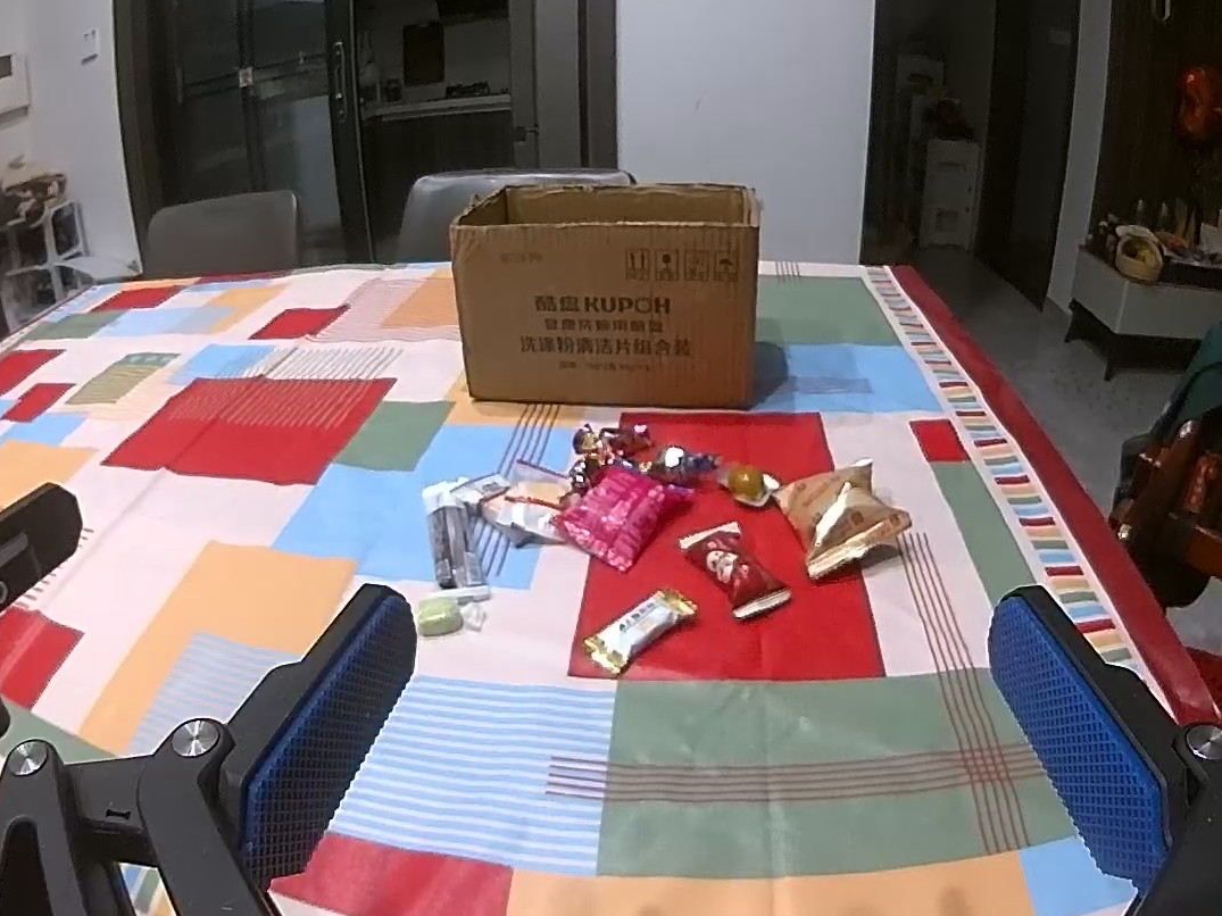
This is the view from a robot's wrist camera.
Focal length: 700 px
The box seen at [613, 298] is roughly twenty-three centimetres across.
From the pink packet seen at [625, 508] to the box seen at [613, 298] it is seventeen centimetres.
